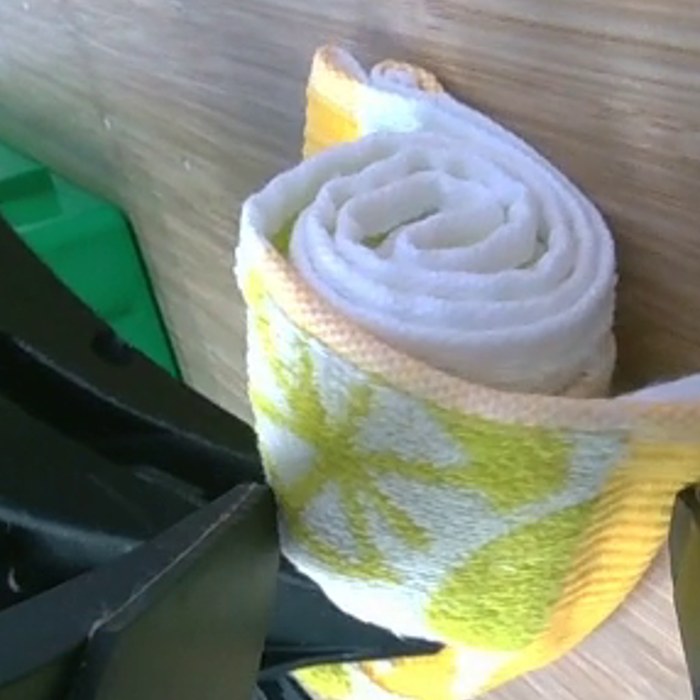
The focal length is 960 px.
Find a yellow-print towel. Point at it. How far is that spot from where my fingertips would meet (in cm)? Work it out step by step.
Where the fingertips would meet: at (470, 511), depth: about 14.9 cm
Yellow-print towel: at (476, 500), depth: about 13.0 cm
Ahead = object depth - fingertip depth = 13.0 - 14.9 = -1.9 cm
Right of the fingertips: about 0.1 cm
Down from the fingertips: about -0.4 cm
Straight-line distance = sqrt(ahead^2 + right^2 + down^2) = sqrt((-1.9)^2 + 0.1^2 + (-0.4)^2) = 1.9 cm
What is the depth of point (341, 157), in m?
0.148
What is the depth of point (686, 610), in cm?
14.8
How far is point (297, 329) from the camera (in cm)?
12.6
